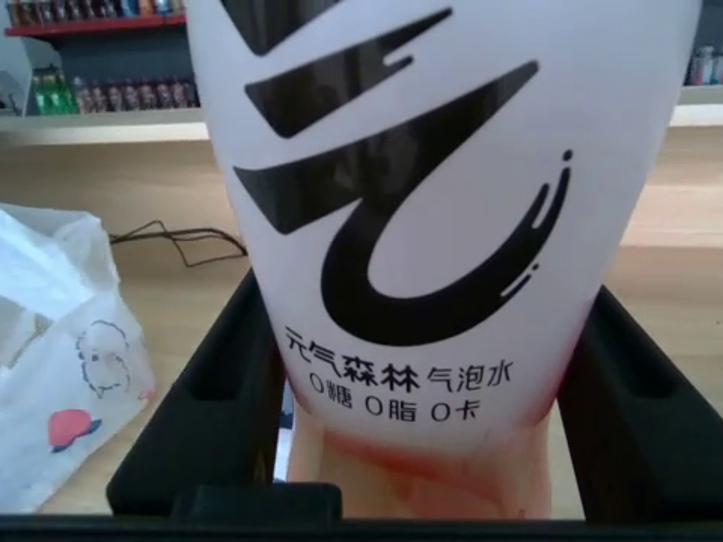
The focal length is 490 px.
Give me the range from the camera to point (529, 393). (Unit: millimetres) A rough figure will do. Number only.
84

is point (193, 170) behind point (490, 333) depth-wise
Yes

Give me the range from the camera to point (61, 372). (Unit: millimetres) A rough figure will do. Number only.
322

